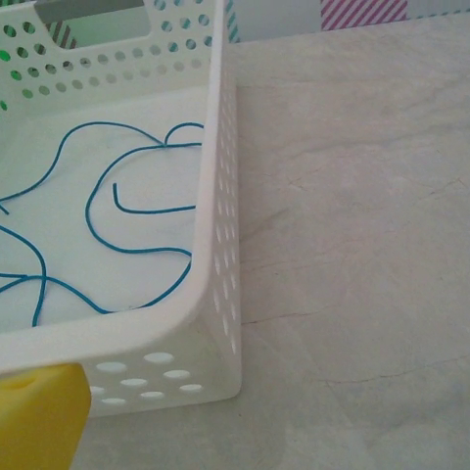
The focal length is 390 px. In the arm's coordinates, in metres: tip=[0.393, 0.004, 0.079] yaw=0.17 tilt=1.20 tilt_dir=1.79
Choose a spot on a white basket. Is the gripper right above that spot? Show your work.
White basket: pixel (151, 345)
Spot straight below the gripper: (300, 453)
Offset right in the image: about -0.028 m
Offset up in the image: about 0.004 m
Image right, in the arm's axes = (cos(yaw), sin(yaw)) = (cos(0.17), sin(0.17)) = (0.986, 0.169)
Image up, in the arm's axes = (-sin(yaw), cos(yaw)) = (-0.169, 0.986)
Move = offset right * image right + offset up * image up = -0.028 * (0.986, 0.169) + 0.004 * (-0.169, 0.986) = (-0.028, -0.001) m
Goal = tip + move = (0.393, 0.004) + (-0.028, -0.001) = (0.365, 0.003) m
Length of the move = sqrt((-0.028)^2 + (-0.001)^2) = 0.028 m
Lined up (within 0.02 m)? 0.028 >= 0.02, so no
